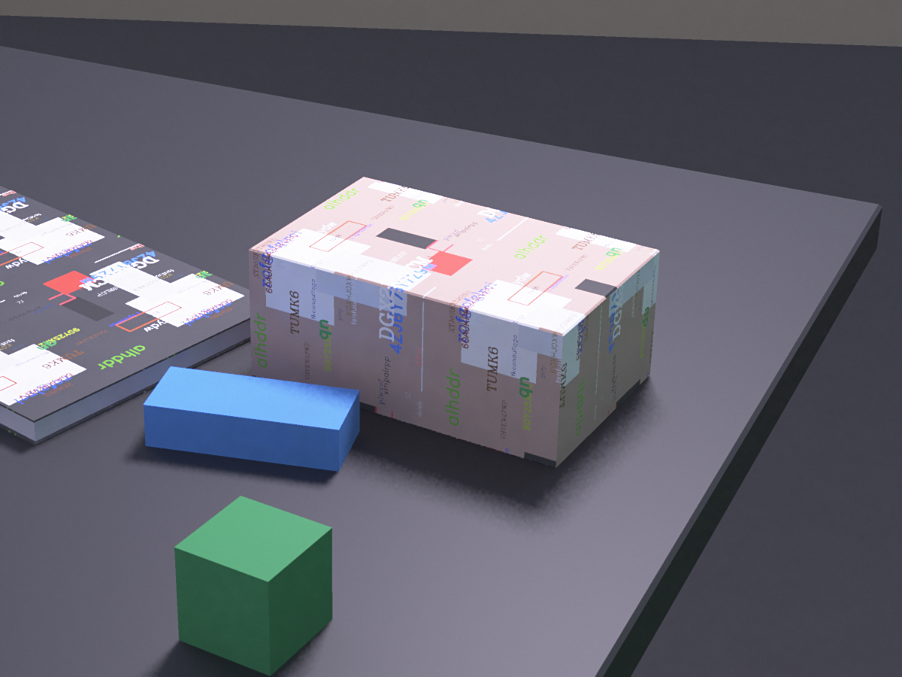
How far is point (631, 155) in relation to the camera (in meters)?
3.353

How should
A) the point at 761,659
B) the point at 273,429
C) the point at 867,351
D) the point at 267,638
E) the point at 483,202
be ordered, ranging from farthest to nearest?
the point at 867,351
the point at 761,659
the point at 483,202
the point at 273,429
the point at 267,638

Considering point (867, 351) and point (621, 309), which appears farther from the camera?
point (867, 351)

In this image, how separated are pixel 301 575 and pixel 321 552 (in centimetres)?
1.3

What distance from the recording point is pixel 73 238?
3.409 feet

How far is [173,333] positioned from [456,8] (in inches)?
118.02

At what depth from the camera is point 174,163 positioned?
1164mm

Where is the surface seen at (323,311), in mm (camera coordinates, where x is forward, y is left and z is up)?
(901, 57, 12)

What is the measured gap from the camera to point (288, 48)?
3783 mm

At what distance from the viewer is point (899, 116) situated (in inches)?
139.35

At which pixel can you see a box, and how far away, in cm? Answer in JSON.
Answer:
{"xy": [455, 317], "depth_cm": 86.5}

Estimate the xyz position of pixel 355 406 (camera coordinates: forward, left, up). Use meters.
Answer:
(0.882, 0.042, -0.030)

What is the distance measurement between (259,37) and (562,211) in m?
2.796

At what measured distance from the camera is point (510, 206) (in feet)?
3.677

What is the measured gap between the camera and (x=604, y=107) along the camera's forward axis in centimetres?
354.5

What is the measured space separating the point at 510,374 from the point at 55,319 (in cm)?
23.7

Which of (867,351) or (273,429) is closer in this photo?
(273,429)

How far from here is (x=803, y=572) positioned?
2265 millimetres
